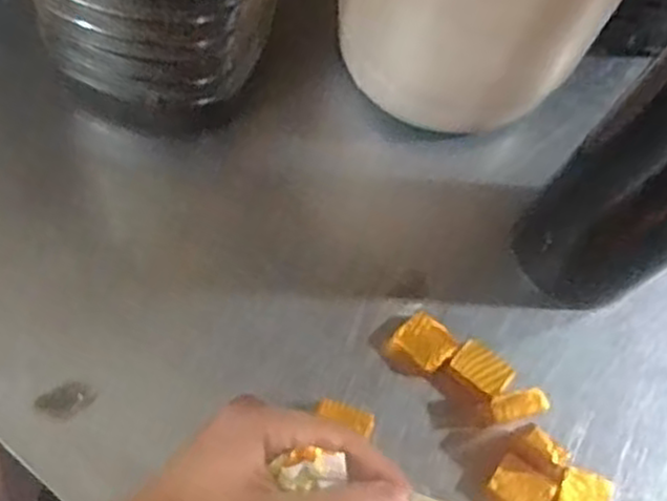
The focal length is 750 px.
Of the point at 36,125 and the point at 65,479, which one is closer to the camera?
the point at 65,479

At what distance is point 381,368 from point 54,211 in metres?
0.224

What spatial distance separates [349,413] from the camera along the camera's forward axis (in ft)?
1.352

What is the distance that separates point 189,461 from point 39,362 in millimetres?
149

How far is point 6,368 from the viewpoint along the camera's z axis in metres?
0.402

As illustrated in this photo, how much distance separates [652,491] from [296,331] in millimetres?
207

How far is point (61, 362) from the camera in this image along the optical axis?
0.412m

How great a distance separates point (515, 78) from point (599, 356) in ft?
0.545

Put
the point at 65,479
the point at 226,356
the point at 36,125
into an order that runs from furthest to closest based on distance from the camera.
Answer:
1. the point at 36,125
2. the point at 226,356
3. the point at 65,479

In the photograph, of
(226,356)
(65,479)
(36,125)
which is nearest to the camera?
(65,479)

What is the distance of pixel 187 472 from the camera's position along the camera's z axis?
0.306m

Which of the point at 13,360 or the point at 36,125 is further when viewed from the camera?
the point at 36,125

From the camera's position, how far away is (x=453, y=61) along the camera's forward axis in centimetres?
45.7

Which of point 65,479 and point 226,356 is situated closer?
point 65,479

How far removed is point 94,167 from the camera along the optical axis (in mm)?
480

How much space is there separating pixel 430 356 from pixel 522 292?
0.075 meters

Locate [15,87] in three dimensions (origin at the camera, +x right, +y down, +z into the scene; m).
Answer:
(-0.215, -0.111, 0.485)

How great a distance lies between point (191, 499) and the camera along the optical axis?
0.299 m

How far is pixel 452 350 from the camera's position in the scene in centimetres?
43.9

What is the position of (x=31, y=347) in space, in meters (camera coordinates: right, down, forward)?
(-0.176, 0.056, 0.412)

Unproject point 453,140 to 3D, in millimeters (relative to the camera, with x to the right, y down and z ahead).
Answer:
(75, -71, 527)

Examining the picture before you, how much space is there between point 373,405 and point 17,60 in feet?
1.080

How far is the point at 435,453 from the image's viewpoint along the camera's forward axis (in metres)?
0.425
